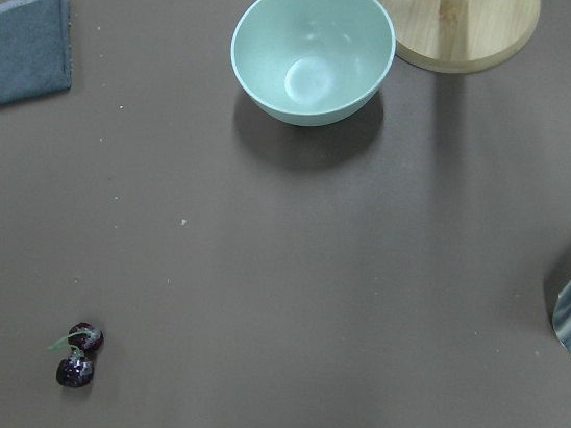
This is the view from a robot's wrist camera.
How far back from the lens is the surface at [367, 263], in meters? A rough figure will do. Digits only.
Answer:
0.39
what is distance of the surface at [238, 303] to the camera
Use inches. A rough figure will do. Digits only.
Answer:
15
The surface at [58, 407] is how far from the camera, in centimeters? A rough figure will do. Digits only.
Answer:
38
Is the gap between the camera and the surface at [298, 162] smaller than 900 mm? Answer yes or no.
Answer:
Yes
